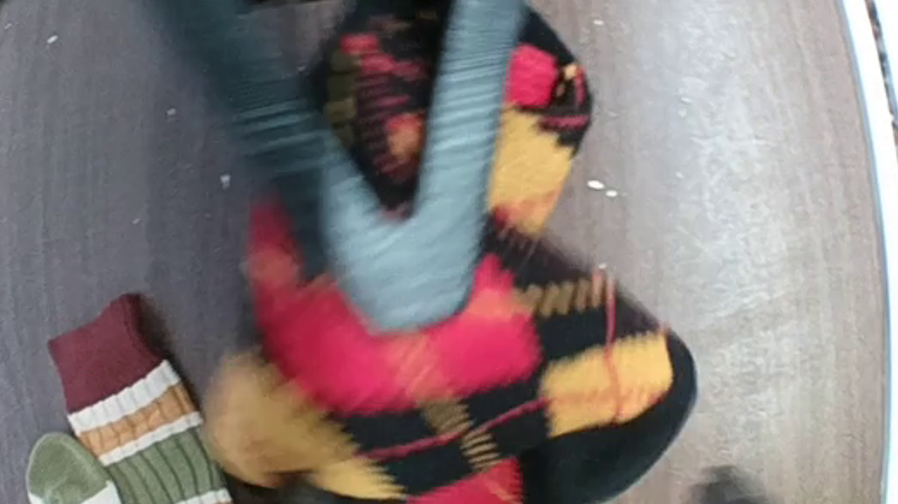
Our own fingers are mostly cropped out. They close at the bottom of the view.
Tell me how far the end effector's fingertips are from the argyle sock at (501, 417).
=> ~1.7 cm
